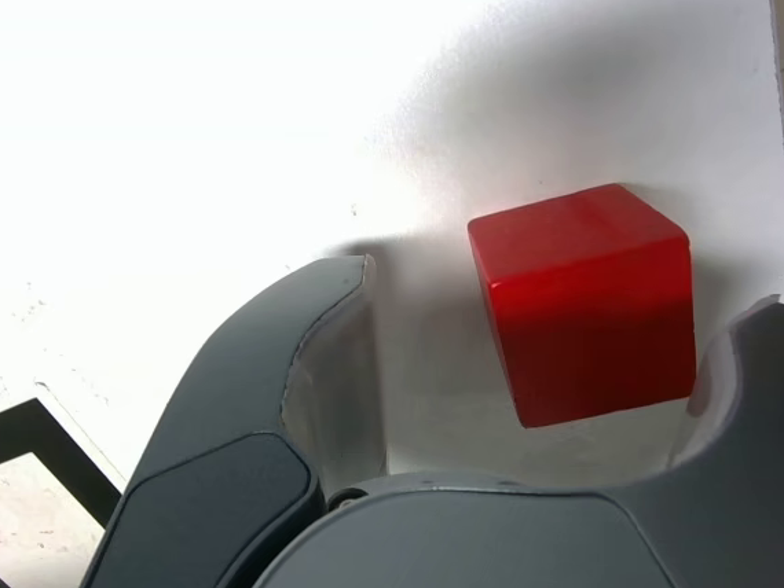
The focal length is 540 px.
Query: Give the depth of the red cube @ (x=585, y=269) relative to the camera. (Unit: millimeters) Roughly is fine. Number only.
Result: 107
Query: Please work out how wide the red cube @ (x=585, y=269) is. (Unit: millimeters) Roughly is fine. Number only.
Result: 40
